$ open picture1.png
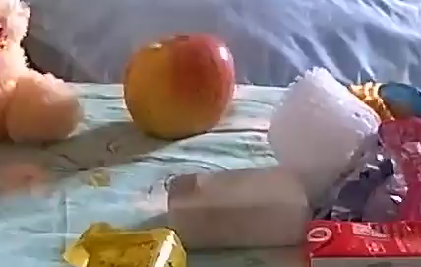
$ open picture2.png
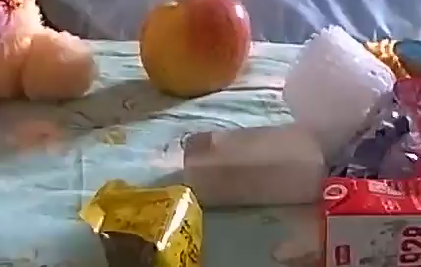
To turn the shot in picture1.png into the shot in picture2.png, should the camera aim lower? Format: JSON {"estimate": "yes"}
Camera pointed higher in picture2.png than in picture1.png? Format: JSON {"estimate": "no"}
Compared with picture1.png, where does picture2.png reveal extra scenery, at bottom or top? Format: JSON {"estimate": "bottom"}
